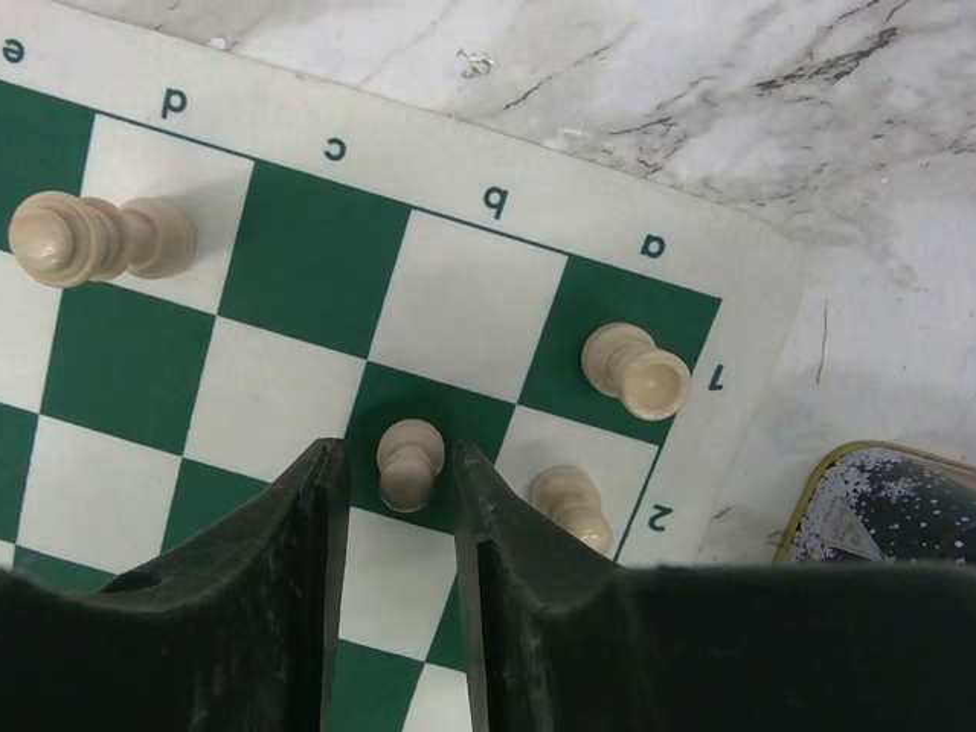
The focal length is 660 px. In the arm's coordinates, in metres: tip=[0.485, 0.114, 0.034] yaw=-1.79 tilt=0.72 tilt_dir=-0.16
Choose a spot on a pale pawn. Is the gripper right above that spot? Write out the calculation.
Pale pawn: pixel (410, 459)
Where the gripper would land: (398, 453)
Offset right in the picture ~ 0.004 m
Offset up in the picture ~ 0.000 m
Picture right, in the arm's axes = (cos(yaw), sin(yaw)) = (cos(-1.79), sin(-1.79)) = (-0.217, -0.976)
Picture up, in the arm's axes = (-sin(yaw), cos(yaw)) = (0.976, -0.217)
Move = offset right * picture right + offset up * picture up = 0.004 * (-0.217, -0.976) + 0.000 * (0.976, -0.217) = (-0.001, -0.004) m
Target = tip + move = (0.485, 0.114) + (-0.001, -0.004) = (0.484, 0.110) m
Length of the move = sqrt((-0.001)**2 + (-0.004)**2) = 0.004 m
Lined up (within 0.02 m)? 0.004 < 0.02, so yes
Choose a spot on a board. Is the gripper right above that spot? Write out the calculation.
Board: pixel (122, 366)
Where the gripper would land: (398, 453)
Offset right in the picture ~ -0.068 m
Offset up in the picture ~ 0.019 m
Picture right, in the arm's axes = (cos(yaw), sin(yaw)) = (cos(-1.79), sin(-1.79)) = (-0.217, -0.976)
Picture up, in the arm's axes = (-sin(yaw), cos(yaw)) = (0.976, -0.217)
Move = offset right * picture right + offset up * picture up = -0.068 * (-0.217, -0.976) + 0.019 * (0.976, -0.217) = (0.033, 0.062) m
Target = tip + move = (0.485, 0.114) + (0.033, 0.062) = (0.518, 0.176) m
Length of the move = sqrt(0.033**2 + 0.062**2) = 0.070 m
Lined up (within 0.02 m)? 0.070 >= 0.02, so no
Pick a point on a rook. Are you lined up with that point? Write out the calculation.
Rook: pixel (635, 371)
Where the gripper would land: (398, 453)
Offset right in the picture ~ 0.047 m
Offset up in the picture ~ 0.022 m
Picture right, in the arm's axes = (cos(yaw), sin(yaw)) = (cos(-1.79), sin(-1.79)) = (-0.217, -0.976)
Picture up, in the arm's axes = (-sin(yaw), cos(yaw)) = (0.976, -0.217)
Move = offset right * picture right + offset up * picture up = 0.047 * (-0.217, -0.976) + 0.022 * (0.976, -0.217) = (0.011, -0.051) m
Target = tip + move = (0.485, 0.114) + (0.011, -0.051) = (0.496, 0.063) m
Length of the move = sqrt(0.011**2 + (-0.051)**2) = 0.052 m
Lined up (within 0.02 m)? 0.052 >= 0.02, so no
